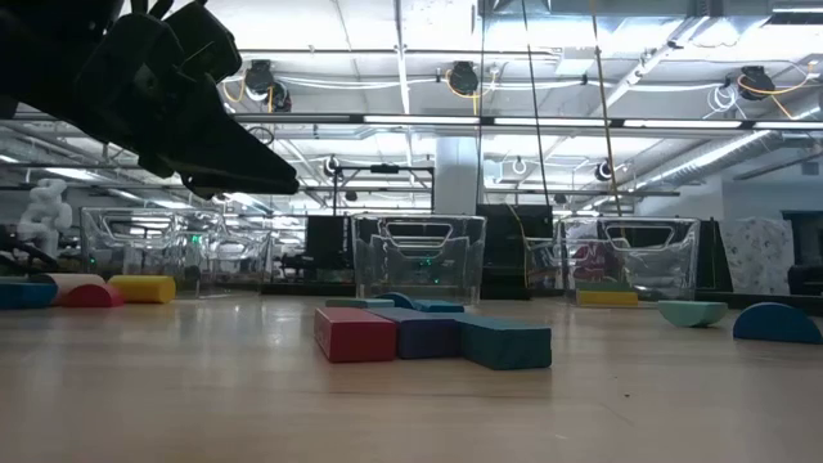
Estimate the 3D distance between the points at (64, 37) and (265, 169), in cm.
14.9
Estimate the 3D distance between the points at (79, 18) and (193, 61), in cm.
7.2
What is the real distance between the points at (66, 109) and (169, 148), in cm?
7.8
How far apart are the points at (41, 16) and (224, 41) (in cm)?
12.0
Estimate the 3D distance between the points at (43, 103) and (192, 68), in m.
0.091
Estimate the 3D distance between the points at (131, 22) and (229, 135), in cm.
7.9
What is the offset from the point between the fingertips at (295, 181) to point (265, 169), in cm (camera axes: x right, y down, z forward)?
-1.3, -0.6, -2.5
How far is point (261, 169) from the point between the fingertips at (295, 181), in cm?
3.0
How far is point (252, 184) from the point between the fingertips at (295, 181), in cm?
3.6
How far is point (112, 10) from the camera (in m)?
0.282
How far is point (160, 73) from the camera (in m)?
0.267
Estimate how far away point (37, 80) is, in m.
0.258
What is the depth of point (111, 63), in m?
0.201
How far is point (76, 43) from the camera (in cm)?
26.7
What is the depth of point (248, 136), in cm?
27.2
